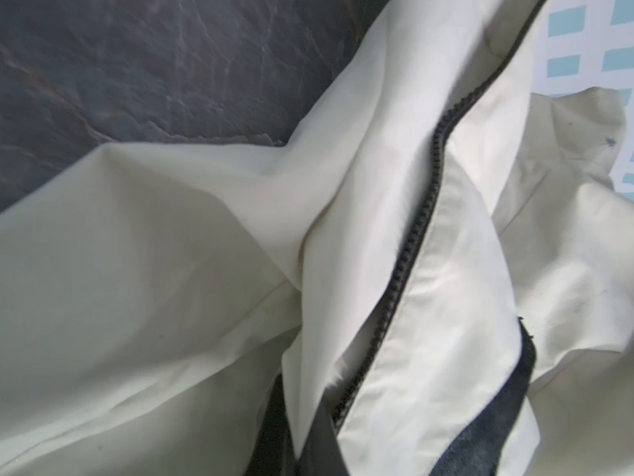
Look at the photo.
[request] Quick one: depth of the point at (16, 13), in mm?
[reply] 64 mm
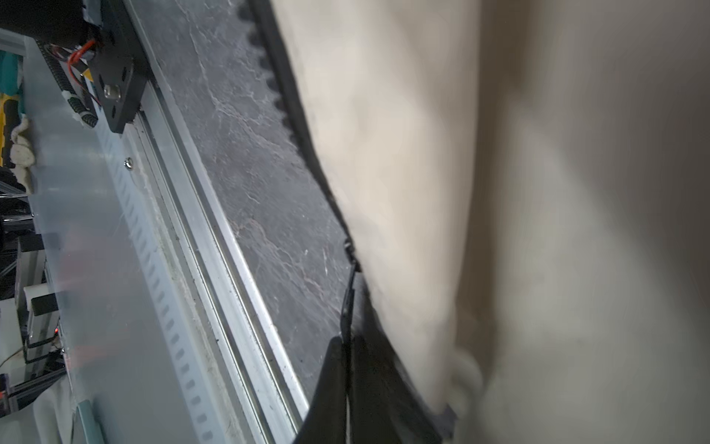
[request] Quick one: depth of the point at (318, 314), in mm?
[reply] 113 mm
